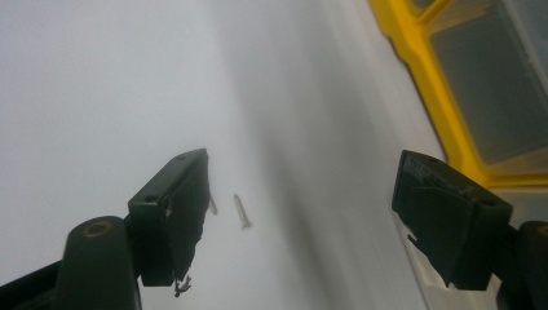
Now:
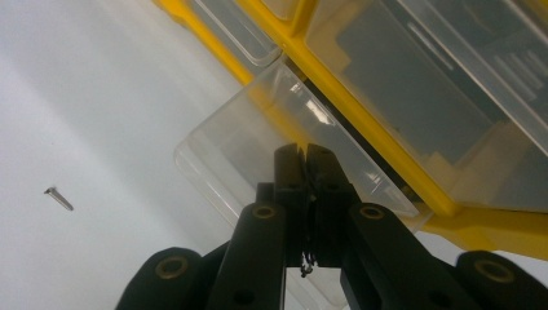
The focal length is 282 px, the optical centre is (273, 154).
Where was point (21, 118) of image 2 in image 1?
[203, 92]
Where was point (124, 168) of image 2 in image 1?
[285, 190]
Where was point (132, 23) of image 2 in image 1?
[348, 38]
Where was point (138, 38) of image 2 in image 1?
[349, 55]
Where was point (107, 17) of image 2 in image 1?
[326, 21]
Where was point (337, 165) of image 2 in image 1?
on the gripper
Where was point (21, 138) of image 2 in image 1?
[194, 114]
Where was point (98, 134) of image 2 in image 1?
[272, 142]
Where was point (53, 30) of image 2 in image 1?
[268, 14]
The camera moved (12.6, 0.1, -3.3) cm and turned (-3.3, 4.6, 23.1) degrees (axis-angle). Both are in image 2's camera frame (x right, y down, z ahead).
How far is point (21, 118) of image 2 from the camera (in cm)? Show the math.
In image 1: (203, 92)
Lens distortion: small
Without the rotation = (203, 92) rotated by (3.3, -4.6, -23.1) degrees = (155, 112)
Parallax in x = 155 - 21 = 134 px
Pixels from centre = 155 - 273 = -118 px
Depth = (focal length * move right - pixels from centre * move ahead) / parallax = (282 * 12.6 - (-118) * (-3.3)) / 134 = (3553.2 - 389.4) / 134 = 3163.8 / 134 = 23.6 cm
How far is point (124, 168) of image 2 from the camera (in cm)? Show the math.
In image 1: (285, 190)
Lens distortion: small
Without the rotation = (285, 190) rotated by (3.3, -4.6, -23.1) degrees = (273, 171)
Parallax in x = 273 - 124 = 149 px
Pixels from centre = 273 - 273 = 0 px
Depth = (focal length * move right - pixels from centre * move ahead) / parallax = (282 * 12.6 - 0 * (-3.3)) / 149 = (3553.2 - 0) / 149 = 3553.2 / 149 = 23.8 cm
